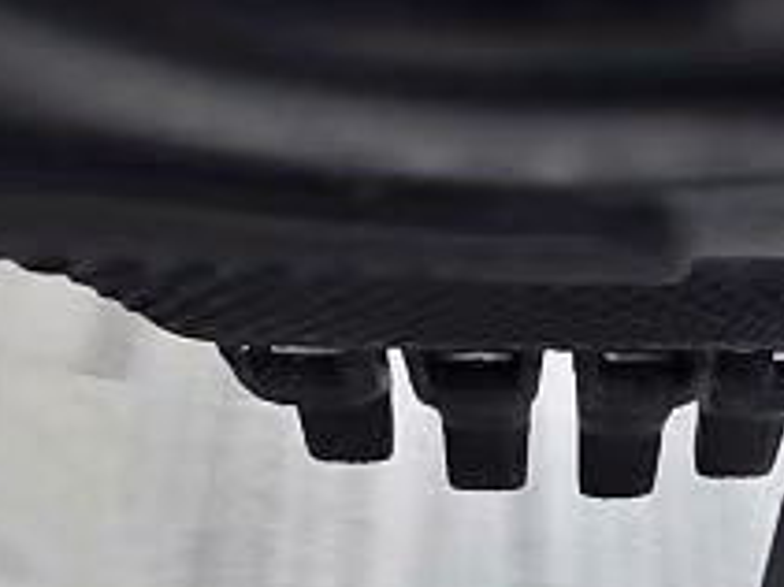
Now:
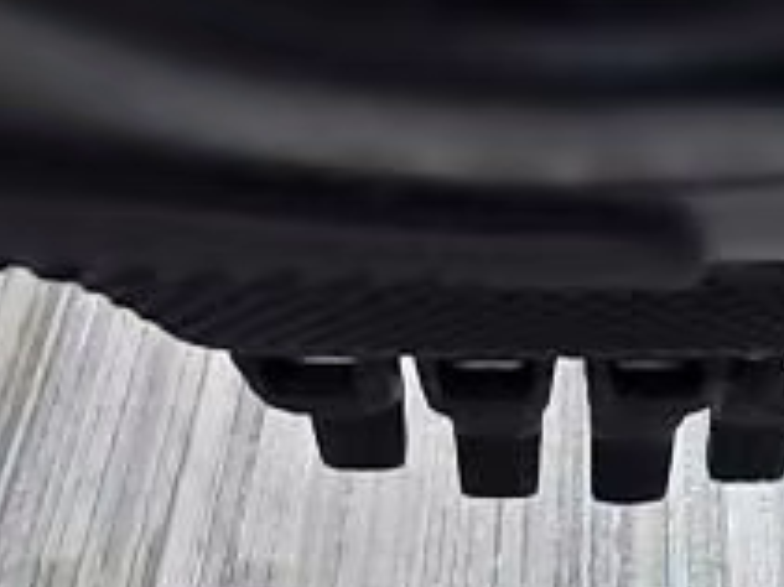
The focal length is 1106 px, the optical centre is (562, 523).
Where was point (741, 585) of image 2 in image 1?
[386, 545]
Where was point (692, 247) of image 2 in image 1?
on the gripper
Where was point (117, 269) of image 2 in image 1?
on the gripper
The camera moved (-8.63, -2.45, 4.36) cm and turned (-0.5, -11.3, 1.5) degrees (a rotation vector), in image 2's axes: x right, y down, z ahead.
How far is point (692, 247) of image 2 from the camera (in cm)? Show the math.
Match in image 1: it moves with the camera, so can't triangulate
Depth by eye ≈ 6.2 cm
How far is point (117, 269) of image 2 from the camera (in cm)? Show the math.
Match in image 1: it moves with the camera, so can't triangulate
Depth by eye ≈ 6.9 cm
